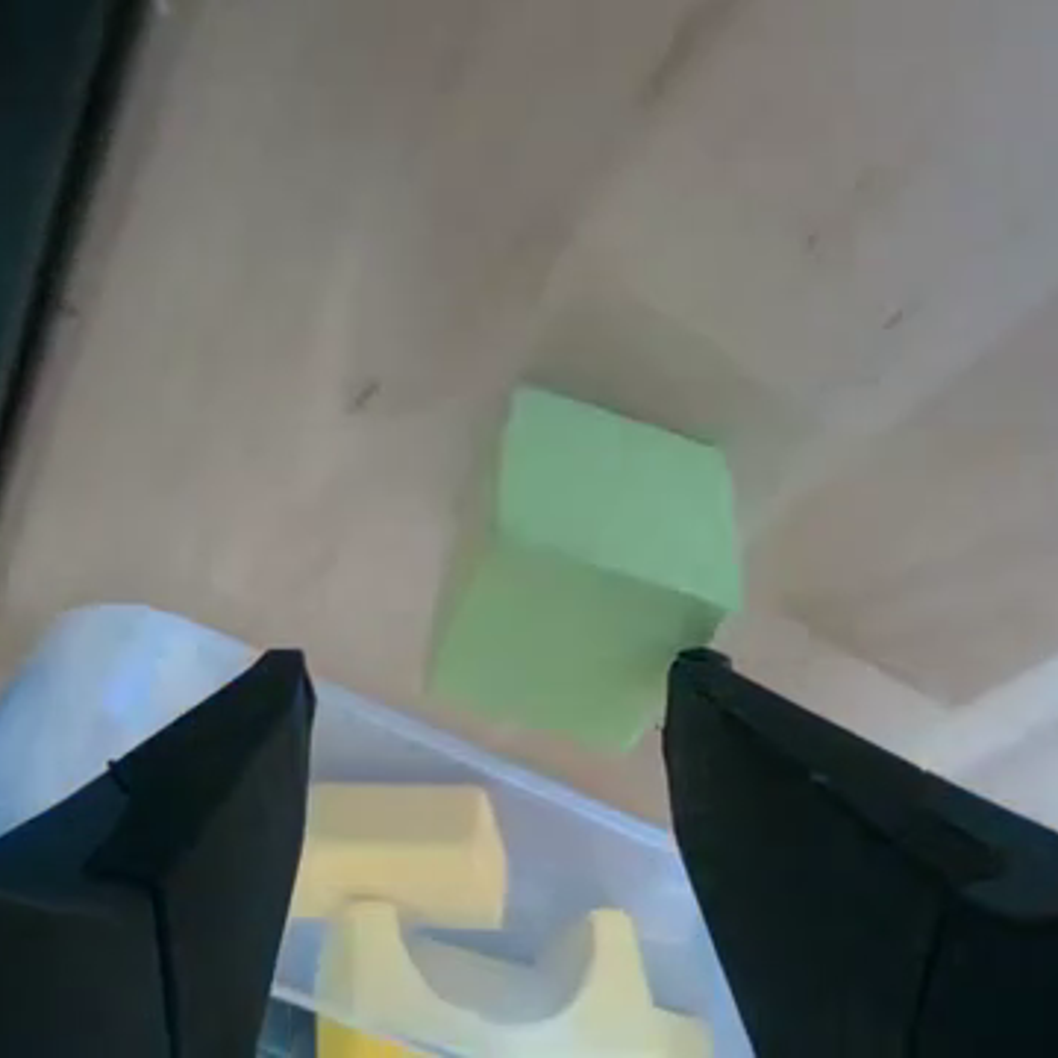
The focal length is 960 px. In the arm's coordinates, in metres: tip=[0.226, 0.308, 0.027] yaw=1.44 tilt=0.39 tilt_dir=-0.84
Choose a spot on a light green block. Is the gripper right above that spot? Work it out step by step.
Light green block: at (592, 562)
Where the gripper would land: (494, 657)
Gap right in the picture ≈ 0.010 m
Gap up in the picture ≈ 0.016 m
Picture right, in the arm's axes = (cos(yaw), sin(yaw)) = (cos(1.44), sin(1.44)) = (0.130, 0.991)
Picture up, in the arm's axes = (-sin(yaw), cos(yaw)) = (-0.991, 0.130)
Move = gap right × picture right + gap up × picture up = 0.010 × (0.130, 0.991) + 0.016 × (-0.991, 0.130) = (-0.015, 0.012) m
Goal = tip + move = (0.226, 0.308) + (-0.015, 0.012) = (0.211, 0.320) m
Distance to move = √((-0.015)² + 0.012²) = 0.019 m
Lined up (within 0.02 m)? 0.019 < 0.02, so yes
